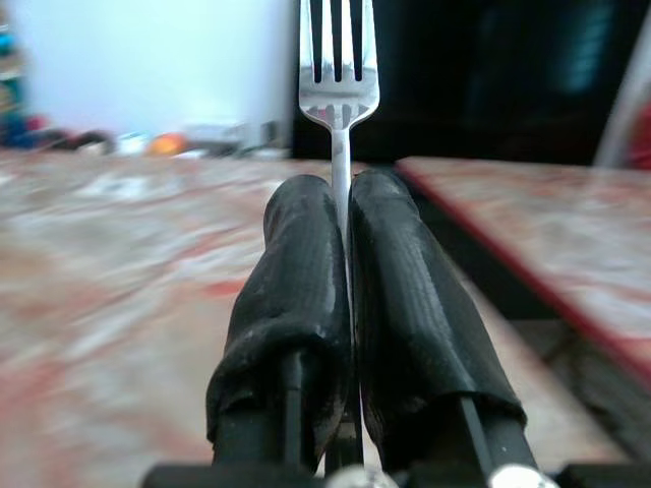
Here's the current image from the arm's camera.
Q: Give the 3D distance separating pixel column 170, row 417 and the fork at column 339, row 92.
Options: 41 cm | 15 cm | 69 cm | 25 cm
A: 25 cm
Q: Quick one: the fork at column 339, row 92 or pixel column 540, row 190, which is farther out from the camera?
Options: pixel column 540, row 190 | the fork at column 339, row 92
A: pixel column 540, row 190
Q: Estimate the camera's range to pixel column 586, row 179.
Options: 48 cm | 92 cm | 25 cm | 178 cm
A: 92 cm
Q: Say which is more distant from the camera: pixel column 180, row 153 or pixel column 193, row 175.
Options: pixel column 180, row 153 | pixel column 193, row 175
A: pixel column 180, row 153
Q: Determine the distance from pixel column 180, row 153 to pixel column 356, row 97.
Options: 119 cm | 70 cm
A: 119 cm
